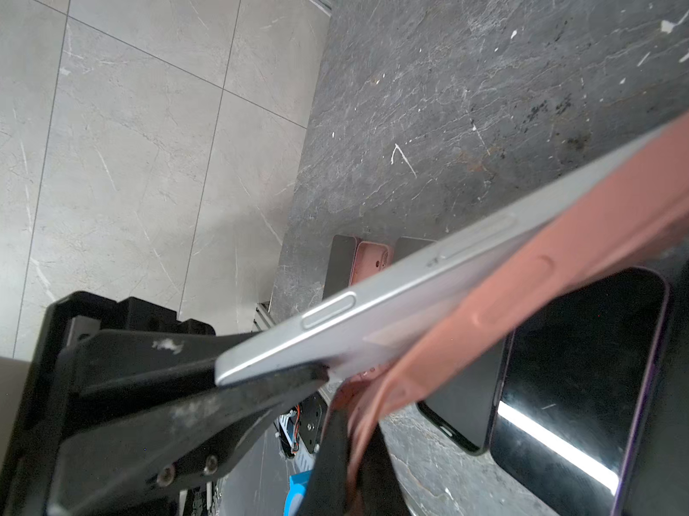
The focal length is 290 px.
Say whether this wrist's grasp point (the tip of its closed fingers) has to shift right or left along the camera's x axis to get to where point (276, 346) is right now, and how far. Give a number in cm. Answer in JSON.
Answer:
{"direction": "left", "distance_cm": 2.2}

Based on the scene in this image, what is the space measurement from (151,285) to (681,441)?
774mm

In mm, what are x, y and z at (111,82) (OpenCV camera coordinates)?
(-435, -309, 557)

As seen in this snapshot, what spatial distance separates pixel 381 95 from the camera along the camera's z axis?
421mm

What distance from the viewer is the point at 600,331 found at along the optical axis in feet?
0.551

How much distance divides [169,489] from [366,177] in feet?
1.251

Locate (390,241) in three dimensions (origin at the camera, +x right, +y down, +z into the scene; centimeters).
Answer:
(5.7, -1.9, 35.4)

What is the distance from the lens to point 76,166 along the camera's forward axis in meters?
0.552

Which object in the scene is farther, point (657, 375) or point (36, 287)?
point (36, 287)

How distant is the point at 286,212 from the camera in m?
0.763

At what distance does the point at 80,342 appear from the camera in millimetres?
105

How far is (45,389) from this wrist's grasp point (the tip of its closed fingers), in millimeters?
109

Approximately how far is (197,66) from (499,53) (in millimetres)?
606

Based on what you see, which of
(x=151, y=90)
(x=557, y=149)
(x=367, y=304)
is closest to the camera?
(x=367, y=304)

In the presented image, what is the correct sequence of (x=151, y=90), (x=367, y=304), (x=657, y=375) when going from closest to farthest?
(x=367, y=304) < (x=657, y=375) < (x=151, y=90)

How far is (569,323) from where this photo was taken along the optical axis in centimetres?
18.1

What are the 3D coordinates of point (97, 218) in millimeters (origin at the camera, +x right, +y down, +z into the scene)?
(-480, -73, 581)

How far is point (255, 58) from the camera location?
26.29 inches

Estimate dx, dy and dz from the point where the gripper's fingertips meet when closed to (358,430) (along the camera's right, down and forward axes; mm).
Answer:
(2, -9, -20)

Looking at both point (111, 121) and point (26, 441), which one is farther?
point (111, 121)

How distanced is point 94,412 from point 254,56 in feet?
2.461

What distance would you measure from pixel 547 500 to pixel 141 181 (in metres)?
0.747

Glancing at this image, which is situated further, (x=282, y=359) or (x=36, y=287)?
(x=36, y=287)

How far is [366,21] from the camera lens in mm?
497

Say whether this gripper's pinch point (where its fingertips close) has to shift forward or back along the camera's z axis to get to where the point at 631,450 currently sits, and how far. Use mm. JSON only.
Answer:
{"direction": "forward", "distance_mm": 56}

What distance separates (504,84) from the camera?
25.4 centimetres

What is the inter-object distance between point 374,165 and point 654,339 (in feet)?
1.085
